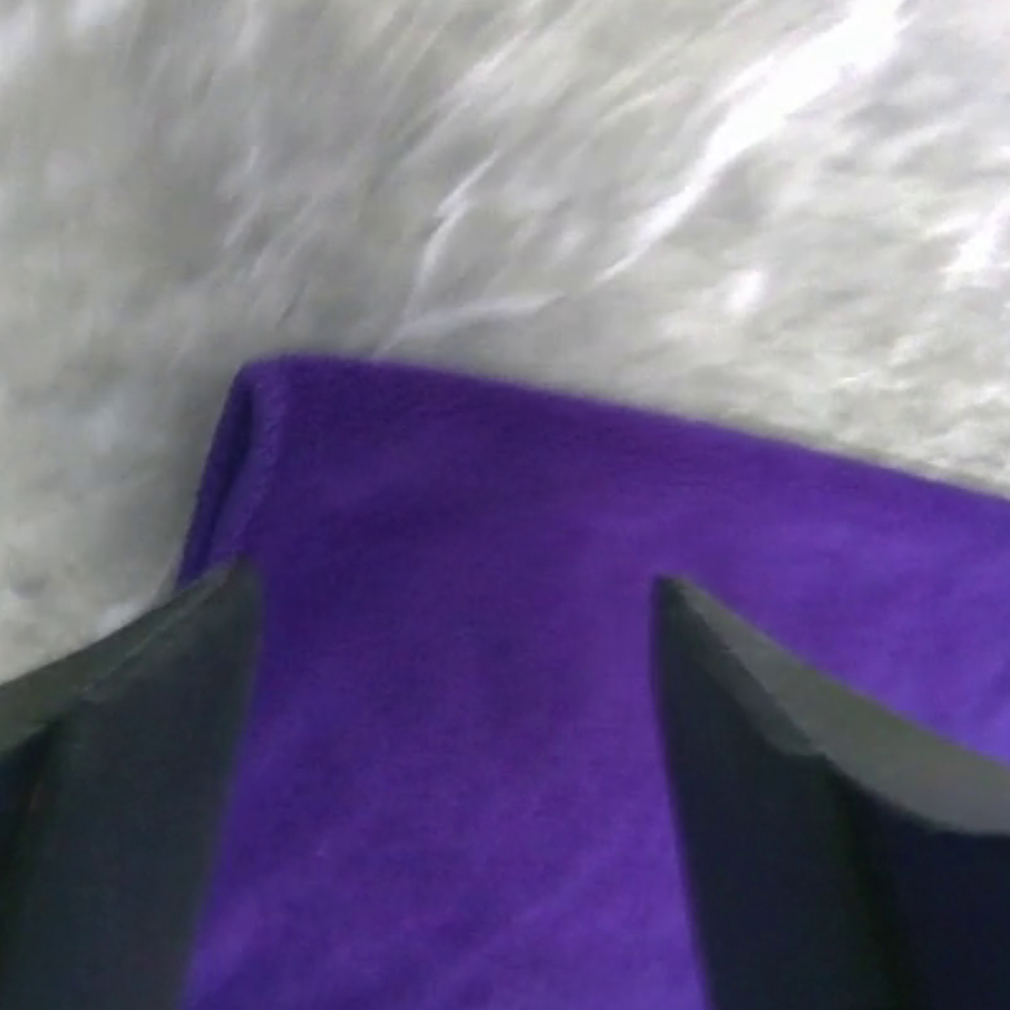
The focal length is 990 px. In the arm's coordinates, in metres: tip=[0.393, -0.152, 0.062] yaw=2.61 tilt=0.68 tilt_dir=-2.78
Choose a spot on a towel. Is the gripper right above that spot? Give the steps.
Towel: at (452, 890)
Spot straight below the gripper: (357, 494)
Gap right in the image ≈ 0.019 m
Gap up in the image ≈ -0.105 m
Image right, in the arm's axes = (cos(yaw), sin(yaw)) = (cos(2.61), sin(2.61)) = (-0.862, 0.507)
Image up, in the arm's axes = (-sin(yaw), cos(yaw)) = (-0.507, -0.862)
Move = gap right × image right + gap up × image up = 0.019 × (-0.862, 0.507) + (-0.105) × (-0.507, -0.862) = (0.037, 0.100) m
Target = tip + move = (0.393, -0.152) + (0.037, 0.100) = (0.430, -0.052) m
Distance to move = √(0.037² + 0.100²) = 0.107 m
Lined up (within 0.02 m)? 0.107 ≥ 0.02, so no
